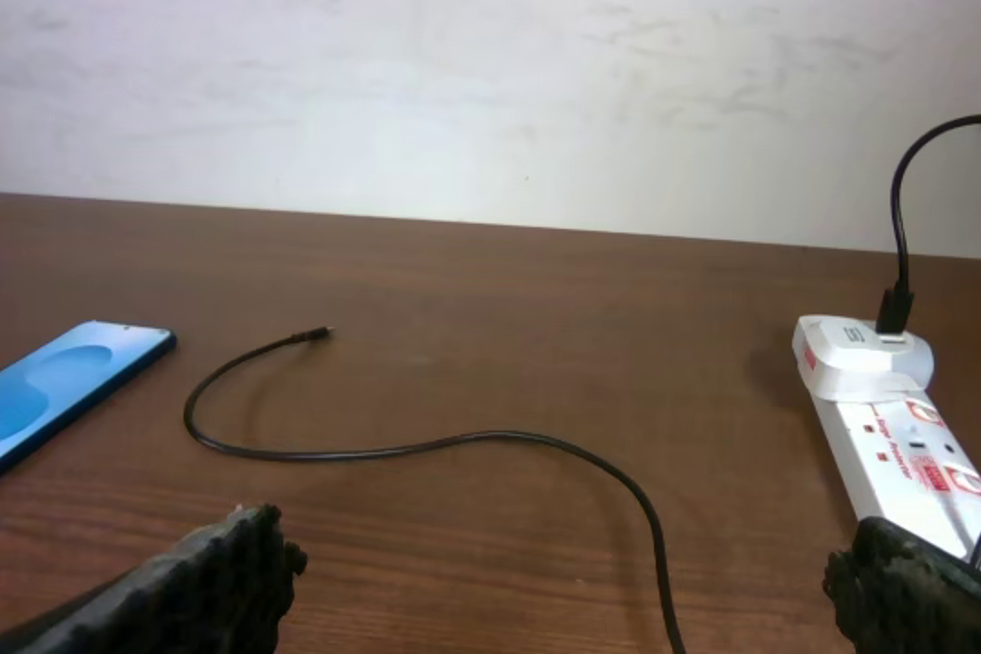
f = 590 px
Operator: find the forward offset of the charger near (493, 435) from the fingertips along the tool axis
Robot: That'd be 21.7 centimetres.
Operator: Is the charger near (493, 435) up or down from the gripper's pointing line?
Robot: In the tool frame, the vertical direction toward the charger near (493, 435) is down.
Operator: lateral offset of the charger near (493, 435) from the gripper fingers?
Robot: 4.7 centimetres left to line up with the charger near (493, 435).
